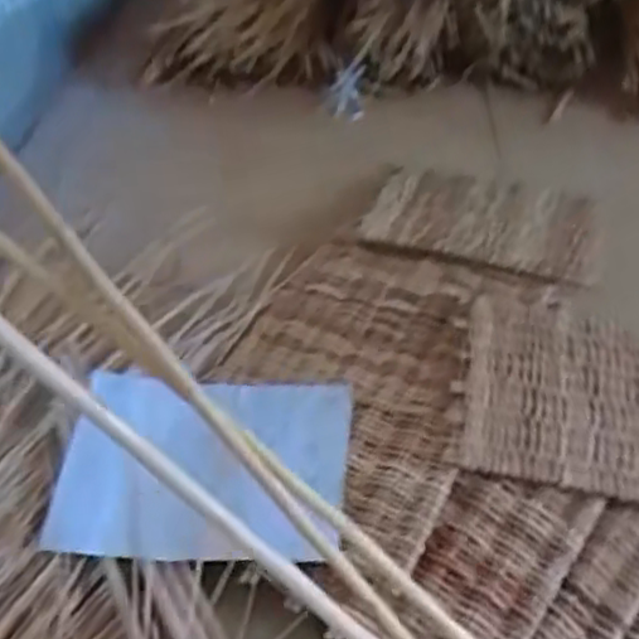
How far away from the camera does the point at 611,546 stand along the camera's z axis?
2.800 ft

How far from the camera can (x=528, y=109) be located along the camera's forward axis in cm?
136.8

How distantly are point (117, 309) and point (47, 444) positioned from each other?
0.795 m

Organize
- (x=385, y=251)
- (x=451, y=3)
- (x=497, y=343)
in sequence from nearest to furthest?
(x=497, y=343)
(x=385, y=251)
(x=451, y=3)

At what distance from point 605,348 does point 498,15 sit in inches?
26.85

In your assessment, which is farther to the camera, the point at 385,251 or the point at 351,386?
the point at 385,251

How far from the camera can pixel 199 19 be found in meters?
1.355

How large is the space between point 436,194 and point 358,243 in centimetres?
15.0

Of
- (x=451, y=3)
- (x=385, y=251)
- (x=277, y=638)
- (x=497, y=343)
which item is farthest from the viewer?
(x=451, y=3)

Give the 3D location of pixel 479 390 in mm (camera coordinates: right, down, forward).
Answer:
(180, 79, 927)

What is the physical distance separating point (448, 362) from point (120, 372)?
0.389m

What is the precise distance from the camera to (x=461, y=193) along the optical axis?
47.14 inches

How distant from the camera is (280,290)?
111.9cm

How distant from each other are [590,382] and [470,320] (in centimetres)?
15.6

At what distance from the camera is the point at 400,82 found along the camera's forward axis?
4.589 feet

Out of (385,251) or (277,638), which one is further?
(385,251)

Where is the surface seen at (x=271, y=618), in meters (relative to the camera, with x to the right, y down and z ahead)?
(-0.047, 0.296, 0.831)

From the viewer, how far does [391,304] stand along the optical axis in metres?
1.062

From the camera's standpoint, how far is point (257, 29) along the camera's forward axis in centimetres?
140.1

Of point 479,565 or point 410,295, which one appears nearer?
point 479,565

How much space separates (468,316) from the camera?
100.8cm

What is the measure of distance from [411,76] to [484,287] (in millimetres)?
530

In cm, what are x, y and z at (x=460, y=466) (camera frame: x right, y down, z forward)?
(15.1, 15.7, 88.3)
